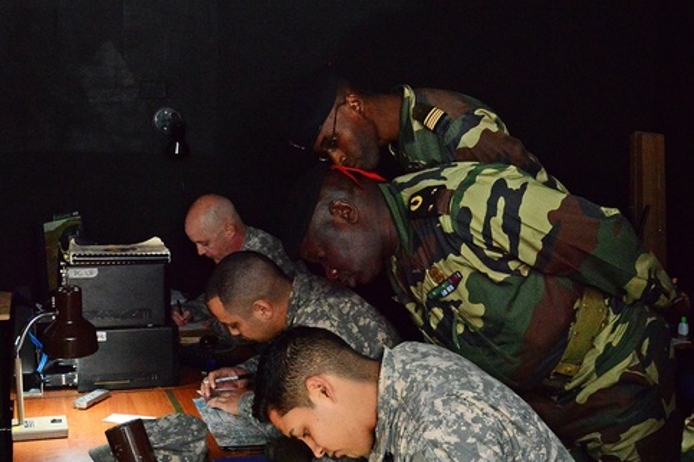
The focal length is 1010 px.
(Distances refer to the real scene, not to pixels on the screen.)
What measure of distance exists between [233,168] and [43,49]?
3.10ft

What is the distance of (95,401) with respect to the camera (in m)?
3.33

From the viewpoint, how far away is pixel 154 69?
458cm

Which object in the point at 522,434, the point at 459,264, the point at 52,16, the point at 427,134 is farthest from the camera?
the point at 52,16

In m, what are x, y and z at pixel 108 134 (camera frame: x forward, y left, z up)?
(4.56, 1.05, 0.42)

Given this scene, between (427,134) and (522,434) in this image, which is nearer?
(522,434)

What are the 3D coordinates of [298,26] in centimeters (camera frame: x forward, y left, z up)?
(470, 22, 94)

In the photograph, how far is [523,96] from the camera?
4.97 m

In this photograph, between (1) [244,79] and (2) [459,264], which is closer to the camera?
(2) [459,264]

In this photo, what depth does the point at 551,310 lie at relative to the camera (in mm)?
2618

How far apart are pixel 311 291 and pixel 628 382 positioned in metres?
0.96

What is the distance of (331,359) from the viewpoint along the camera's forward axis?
6.74ft

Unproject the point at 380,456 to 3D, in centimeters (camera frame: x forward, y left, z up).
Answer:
(208, -7, -47)

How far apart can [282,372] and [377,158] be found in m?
1.47

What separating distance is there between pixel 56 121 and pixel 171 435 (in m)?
2.20

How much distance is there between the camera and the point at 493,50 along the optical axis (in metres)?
4.92

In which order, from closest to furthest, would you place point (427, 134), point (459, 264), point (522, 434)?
1. point (522, 434)
2. point (459, 264)
3. point (427, 134)

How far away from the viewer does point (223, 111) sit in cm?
465

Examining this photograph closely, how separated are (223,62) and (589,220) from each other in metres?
2.46

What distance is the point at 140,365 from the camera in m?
3.57

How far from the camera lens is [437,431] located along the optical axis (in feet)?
5.98

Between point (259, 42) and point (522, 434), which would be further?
point (259, 42)

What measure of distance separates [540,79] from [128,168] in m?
2.03
